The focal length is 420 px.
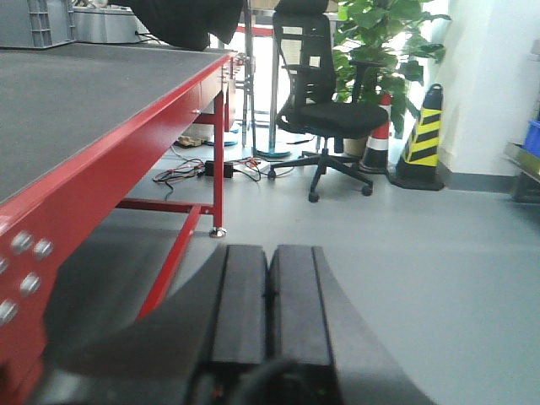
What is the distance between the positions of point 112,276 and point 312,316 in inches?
65.46

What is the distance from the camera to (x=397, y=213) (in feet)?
7.304

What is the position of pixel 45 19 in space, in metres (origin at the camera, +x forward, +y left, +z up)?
(1.615, 0.829, 0.629)

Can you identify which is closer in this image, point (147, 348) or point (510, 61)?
point (147, 348)

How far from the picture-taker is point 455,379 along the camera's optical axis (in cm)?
122.0

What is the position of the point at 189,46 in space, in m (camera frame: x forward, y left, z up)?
(1.936, 0.328, 0.632)

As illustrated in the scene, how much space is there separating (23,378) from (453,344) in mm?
1316

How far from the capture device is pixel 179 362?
0.069 metres

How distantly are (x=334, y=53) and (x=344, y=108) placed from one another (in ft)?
2.344

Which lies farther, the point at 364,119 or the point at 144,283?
the point at 364,119

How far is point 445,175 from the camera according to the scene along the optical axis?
2.586m

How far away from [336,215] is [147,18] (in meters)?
1.305

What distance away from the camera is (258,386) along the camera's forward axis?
2.85 inches

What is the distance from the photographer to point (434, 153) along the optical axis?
2.514 m

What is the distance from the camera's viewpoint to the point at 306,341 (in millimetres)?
81

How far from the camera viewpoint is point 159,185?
2434mm

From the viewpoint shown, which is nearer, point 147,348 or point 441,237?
point 147,348
